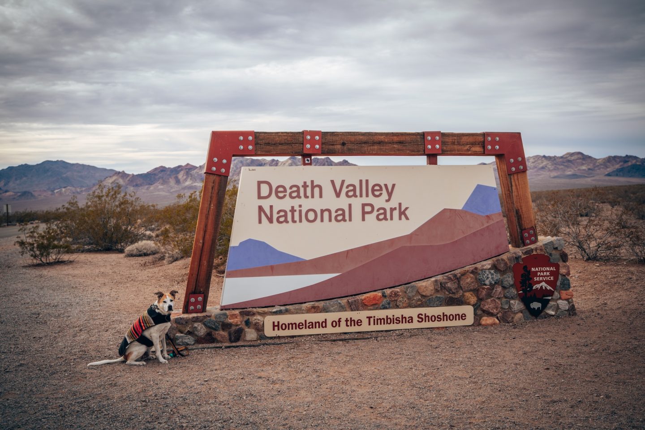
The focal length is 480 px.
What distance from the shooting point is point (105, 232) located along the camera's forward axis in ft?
57.6

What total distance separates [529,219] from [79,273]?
1120 centimetres

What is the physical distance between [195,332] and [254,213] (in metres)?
1.69

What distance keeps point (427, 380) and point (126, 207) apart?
1561 centimetres

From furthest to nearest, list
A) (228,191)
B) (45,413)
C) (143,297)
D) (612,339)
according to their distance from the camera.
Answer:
1. (228,191)
2. (143,297)
3. (612,339)
4. (45,413)

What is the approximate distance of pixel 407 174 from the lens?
684 centimetres

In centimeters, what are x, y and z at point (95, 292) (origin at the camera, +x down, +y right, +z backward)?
(167, -492, -1042)

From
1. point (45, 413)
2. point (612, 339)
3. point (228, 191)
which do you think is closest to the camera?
point (45, 413)

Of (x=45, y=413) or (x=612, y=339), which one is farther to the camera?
(x=612, y=339)

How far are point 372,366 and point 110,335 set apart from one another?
4064 mm

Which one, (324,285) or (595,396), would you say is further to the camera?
(324,285)

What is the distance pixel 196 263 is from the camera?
621 cm

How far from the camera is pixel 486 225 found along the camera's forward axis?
7.01 m

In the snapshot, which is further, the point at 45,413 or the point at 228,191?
the point at 228,191

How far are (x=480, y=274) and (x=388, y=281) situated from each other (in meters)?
1.33

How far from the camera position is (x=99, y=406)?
15.1 ft

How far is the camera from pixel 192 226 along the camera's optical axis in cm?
1276

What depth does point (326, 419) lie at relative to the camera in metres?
4.24

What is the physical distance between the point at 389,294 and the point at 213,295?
451cm

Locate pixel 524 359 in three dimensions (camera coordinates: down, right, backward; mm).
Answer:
(1675, 2338, -5570)

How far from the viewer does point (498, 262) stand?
6.85m

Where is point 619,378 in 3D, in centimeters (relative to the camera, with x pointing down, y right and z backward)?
(170, 309, -501)

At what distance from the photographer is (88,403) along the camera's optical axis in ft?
15.3
